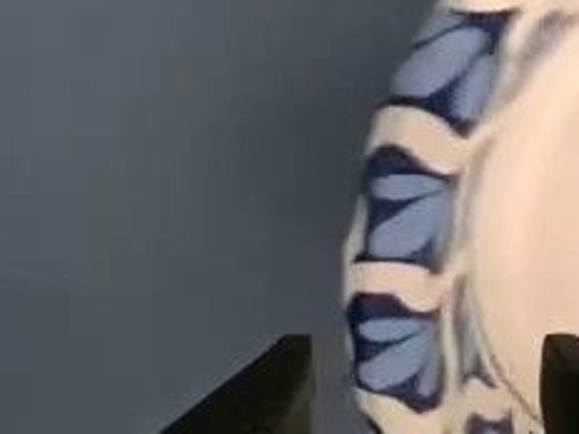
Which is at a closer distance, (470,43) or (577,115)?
(470,43)

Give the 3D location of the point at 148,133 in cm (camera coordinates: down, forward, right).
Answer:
(-1.9, 18.8, -3.2)

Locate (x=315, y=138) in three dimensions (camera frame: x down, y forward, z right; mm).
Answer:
(-18, 191, 7)

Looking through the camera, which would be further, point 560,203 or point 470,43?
point 560,203

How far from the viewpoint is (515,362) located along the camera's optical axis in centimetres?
17.0

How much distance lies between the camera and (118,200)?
0.193 metres

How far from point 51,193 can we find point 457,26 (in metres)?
0.109

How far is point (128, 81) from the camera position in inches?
7.26

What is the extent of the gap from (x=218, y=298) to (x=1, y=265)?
2.02 inches

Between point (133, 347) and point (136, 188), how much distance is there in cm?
4.1

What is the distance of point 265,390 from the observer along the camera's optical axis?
0.284ft

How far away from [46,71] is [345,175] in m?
0.071

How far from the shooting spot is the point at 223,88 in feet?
0.611

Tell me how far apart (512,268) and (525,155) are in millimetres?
25

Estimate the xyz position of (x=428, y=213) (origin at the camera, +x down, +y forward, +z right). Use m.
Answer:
(-0.001, 0.125, 0.022)

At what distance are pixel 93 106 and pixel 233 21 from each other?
0.037 metres

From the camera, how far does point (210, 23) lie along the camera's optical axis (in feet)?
0.596

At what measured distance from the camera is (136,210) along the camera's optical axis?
19.4cm

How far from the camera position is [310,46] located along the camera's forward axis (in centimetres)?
18.4

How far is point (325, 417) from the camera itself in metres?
0.213
